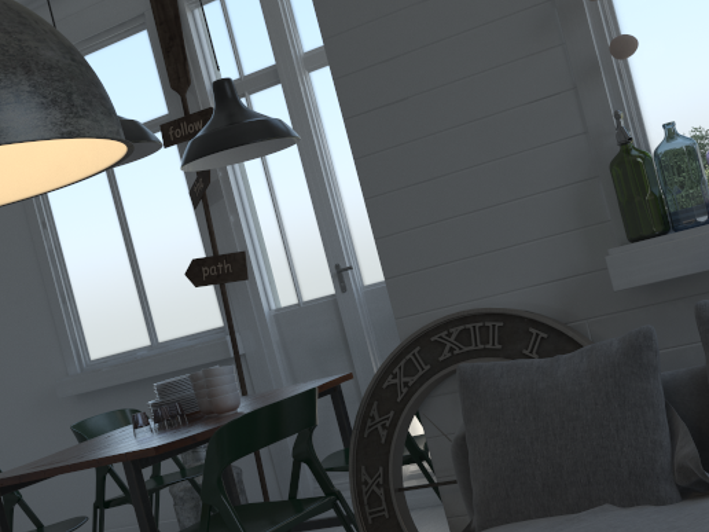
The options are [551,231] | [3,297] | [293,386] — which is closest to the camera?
[551,231]

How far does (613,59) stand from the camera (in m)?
3.94

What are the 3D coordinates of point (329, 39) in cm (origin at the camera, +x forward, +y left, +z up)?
(440, 9, 81)

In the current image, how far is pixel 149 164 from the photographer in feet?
25.8

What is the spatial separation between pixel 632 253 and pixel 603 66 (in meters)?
0.63

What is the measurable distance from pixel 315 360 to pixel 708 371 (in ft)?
13.8

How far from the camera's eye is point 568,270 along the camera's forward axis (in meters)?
4.06

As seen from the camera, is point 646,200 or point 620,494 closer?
point 620,494

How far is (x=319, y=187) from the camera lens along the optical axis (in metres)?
7.18

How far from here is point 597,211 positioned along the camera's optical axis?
3.99 metres

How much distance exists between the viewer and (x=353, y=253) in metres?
7.20

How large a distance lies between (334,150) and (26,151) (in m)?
5.21

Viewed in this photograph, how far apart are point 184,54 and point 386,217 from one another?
3519 millimetres

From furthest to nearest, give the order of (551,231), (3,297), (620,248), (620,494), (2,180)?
(3,297)
(551,231)
(620,248)
(620,494)
(2,180)

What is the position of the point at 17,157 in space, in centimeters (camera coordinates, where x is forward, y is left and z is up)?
(203, 56, 18)

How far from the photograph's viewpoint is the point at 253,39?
24.2ft

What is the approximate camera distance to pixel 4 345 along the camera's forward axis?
858cm

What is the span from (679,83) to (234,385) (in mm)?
2307

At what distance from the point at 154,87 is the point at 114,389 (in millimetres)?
2027

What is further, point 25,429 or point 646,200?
point 25,429

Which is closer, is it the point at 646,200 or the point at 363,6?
the point at 363,6

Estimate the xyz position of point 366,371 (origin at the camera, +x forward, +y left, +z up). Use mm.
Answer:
(7168, -69, -624)

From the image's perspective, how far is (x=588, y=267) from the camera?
402 cm
